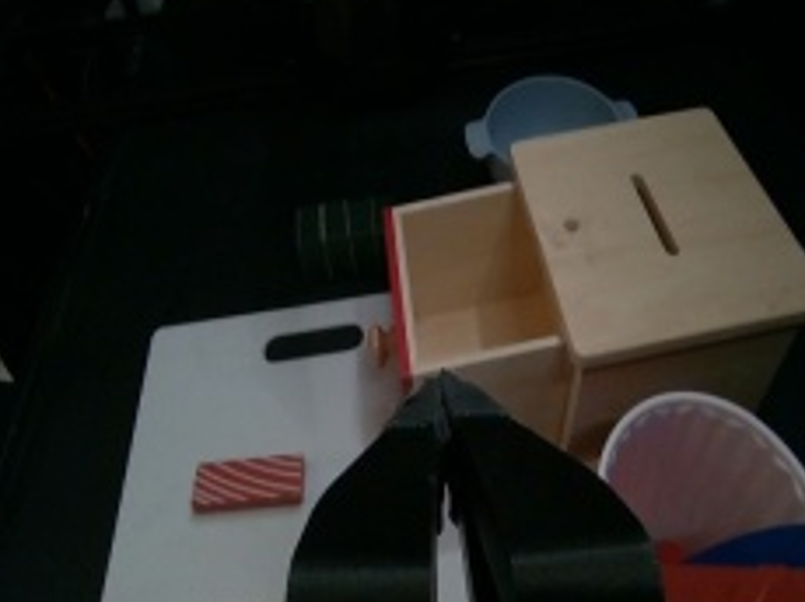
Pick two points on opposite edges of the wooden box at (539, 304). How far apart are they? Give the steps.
True size ≈ 23.9 cm
Edges: (396, 348), (788, 229)
Apparent size = √((788 - 396)² + (348 - 229)²) = 410 px
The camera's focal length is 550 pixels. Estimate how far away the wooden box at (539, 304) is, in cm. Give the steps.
Depth = focal length · true size / apparent size = 550 · 23.9 / 410 = 32.1 cm
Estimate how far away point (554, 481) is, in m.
0.089
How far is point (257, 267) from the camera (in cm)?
50.1
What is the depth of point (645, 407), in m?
0.265
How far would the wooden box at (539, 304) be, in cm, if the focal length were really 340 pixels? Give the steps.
Depth = focal length · true size / apparent size = 340 · 23.9 / 410 = 19.8 cm
